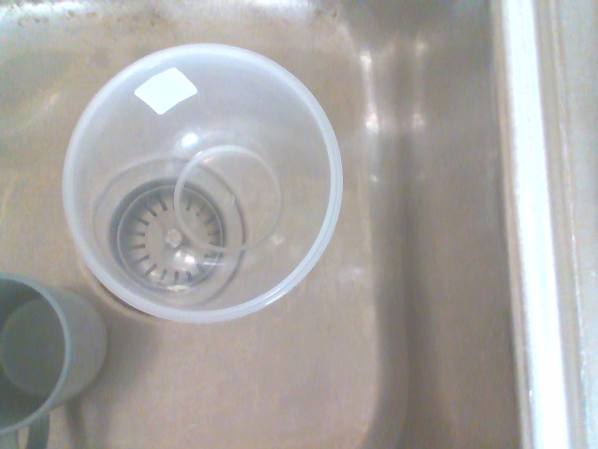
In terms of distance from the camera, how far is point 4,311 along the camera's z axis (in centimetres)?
34.3

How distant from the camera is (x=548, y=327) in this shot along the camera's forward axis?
20.7 cm

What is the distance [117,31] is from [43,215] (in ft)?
0.425

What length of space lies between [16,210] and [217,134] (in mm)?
138

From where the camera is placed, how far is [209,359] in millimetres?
356

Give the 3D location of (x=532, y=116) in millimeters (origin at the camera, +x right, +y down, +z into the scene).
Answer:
(86, -38, 212)

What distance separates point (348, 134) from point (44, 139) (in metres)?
0.198

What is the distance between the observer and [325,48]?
1.233 feet

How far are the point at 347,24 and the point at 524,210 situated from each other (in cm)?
21.7

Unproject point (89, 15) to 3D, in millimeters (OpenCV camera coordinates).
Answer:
(-139, -134, 377)

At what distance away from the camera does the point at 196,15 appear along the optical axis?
37.8 centimetres

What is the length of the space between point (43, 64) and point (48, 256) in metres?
0.126

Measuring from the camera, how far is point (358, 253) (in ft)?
1.187

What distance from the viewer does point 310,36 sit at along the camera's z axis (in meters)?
0.377

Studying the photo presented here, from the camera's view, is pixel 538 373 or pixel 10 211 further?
pixel 10 211

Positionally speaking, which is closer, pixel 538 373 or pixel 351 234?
pixel 538 373

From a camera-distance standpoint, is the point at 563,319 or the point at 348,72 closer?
the point at 563,319

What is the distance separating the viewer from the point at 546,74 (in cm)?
21.3

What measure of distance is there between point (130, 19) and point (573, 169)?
29.4 cm

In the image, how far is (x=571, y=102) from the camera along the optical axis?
0.213 m

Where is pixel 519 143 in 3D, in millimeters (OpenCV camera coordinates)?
(80, -28, 209)
